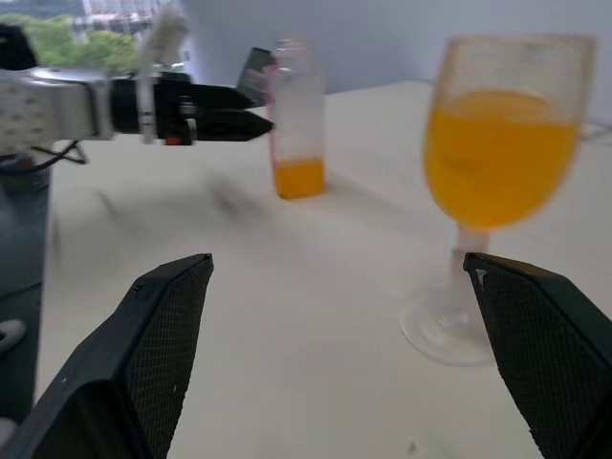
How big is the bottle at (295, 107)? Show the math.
Real size ~ 15.1 cm
Edges: (295, 39), (297, 197)
Size in the image = sqrt((297 - 295)**2 + (197 - 39)**2) = 158 px
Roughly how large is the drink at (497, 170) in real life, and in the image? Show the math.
Real size ~ 6.2 cm
Edges: (489, 228), (509, 91)
Size in the image = sqrt((509 - 489)**2 + (228 - 91)**2) = 138 px
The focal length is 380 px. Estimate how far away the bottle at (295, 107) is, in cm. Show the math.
Distance = focal length * real size / size in the image = 380 * 15.1 / 158 = 36.3 cm
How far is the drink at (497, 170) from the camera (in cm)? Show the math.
Distance = focal length * real size / size in the image = 380 * 6.2 / 138 = 17.1 cm
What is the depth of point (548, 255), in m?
0.304
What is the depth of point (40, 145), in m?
0.304
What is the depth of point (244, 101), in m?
0.358
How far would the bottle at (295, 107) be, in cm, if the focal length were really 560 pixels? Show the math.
Distance = focal length * real size / size in the image = 560 * 15.1 / 158 = 53.5 cm
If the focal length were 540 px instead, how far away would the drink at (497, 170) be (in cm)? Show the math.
Distance = focal length * real size / size in the image = 540 * 6.2 / 138 = 24.3 cm
